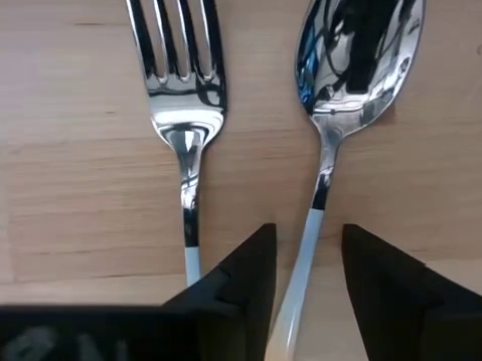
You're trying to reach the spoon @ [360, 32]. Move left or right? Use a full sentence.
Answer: Relative to the end effector, the spoon @ [360, 32] falls on the right.
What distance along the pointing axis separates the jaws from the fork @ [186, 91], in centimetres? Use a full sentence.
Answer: The along-axis distance from the fingertips to the fork @ [186, 91] works out to 0.6 cm.
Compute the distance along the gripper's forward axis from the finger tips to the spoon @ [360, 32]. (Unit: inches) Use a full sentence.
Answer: In the gripper's forward direction, the gap from the tips to the spoon @ [360, 32] measures 0.3 in.
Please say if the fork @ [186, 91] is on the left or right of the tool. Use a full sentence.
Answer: With respect to the fingers, the fork @ [186, 91] is located on the left.
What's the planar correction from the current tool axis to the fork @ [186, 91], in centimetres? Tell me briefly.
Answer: It's 3.9 cm left and 4.6 cm up.
